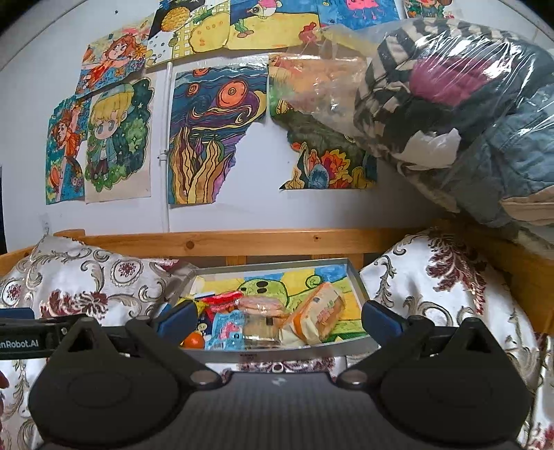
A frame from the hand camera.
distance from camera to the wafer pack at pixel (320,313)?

13.4 in.

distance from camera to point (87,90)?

21.9 in.

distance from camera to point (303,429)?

1.5 in.

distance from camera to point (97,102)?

22.5 in.

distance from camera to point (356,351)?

12.8 in.

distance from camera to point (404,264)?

16.4 in.

